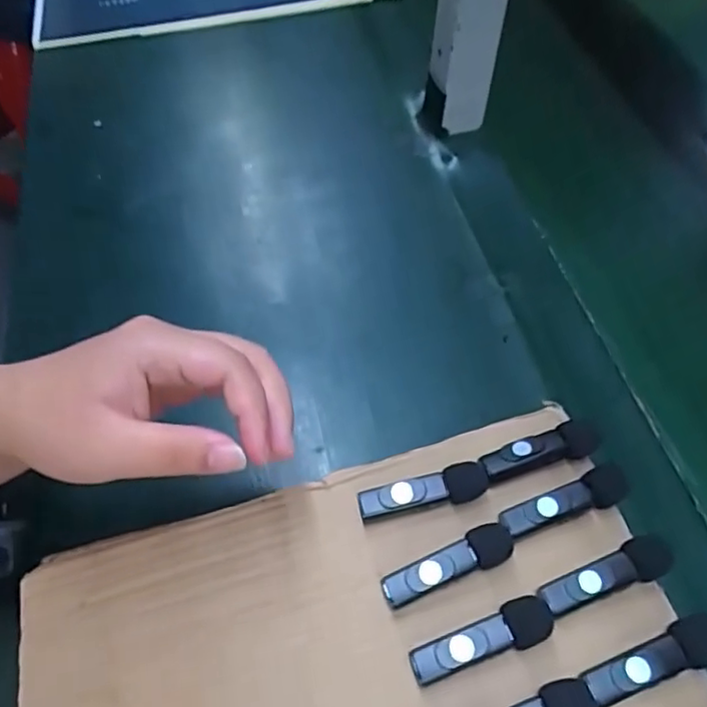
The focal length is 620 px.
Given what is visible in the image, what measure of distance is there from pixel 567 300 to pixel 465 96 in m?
0.19

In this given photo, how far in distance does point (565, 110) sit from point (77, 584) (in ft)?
1.91

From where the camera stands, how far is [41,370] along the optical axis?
0.885ft

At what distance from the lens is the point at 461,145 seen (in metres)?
0.55

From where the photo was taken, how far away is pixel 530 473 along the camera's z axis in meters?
0.32

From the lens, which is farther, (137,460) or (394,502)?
(394,502)

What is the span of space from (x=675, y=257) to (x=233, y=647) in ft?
2.23

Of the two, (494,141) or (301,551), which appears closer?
(301,551)

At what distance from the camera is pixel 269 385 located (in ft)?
0.93

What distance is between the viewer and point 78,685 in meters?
0.28

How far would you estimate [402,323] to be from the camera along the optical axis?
0.51 meters

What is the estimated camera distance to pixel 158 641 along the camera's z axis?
0.29 metres

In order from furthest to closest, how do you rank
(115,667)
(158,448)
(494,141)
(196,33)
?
(196,33) → (494,141) → (115,667) → (158,448)

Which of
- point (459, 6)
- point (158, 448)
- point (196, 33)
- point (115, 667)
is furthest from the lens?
point (196, 33)

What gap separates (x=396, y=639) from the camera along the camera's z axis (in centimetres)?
28.8

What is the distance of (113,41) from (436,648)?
0.69 metres

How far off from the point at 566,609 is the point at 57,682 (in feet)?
0.76

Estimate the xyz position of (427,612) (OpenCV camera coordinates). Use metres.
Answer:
(0.034, 0.121, 0.292)

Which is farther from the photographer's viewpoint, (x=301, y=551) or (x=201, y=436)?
(x=301, y=551)

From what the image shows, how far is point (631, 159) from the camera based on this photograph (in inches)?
28.53

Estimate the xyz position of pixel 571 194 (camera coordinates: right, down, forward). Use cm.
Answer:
(21.4, -15.6, 61.3)

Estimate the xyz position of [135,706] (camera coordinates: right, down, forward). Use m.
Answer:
(-0.096, 0.156, 0.276)

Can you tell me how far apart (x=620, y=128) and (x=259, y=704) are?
70.9cm
